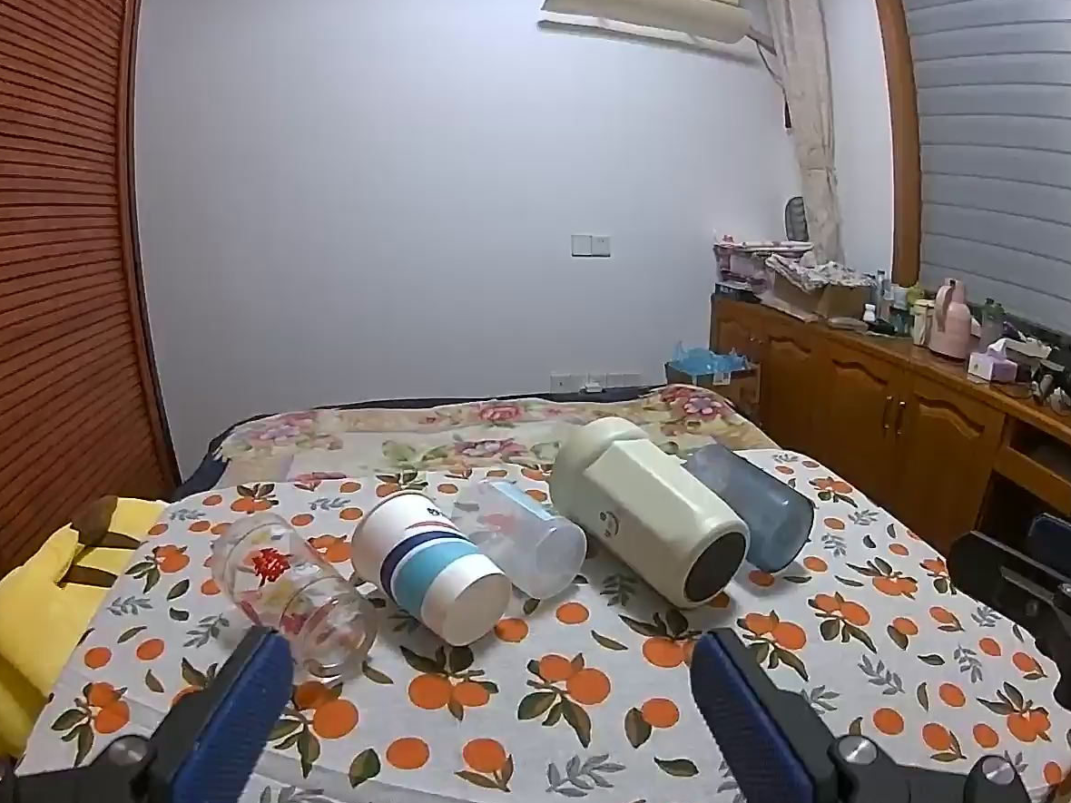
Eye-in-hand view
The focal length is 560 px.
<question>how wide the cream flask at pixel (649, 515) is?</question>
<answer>~7.4 centimeters.</answer>
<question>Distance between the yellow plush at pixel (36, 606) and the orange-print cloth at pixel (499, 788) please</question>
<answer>~49.8 centimeters.</answer>
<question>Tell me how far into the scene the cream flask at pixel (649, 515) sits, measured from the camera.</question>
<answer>~33.4 centimeters.</answer>
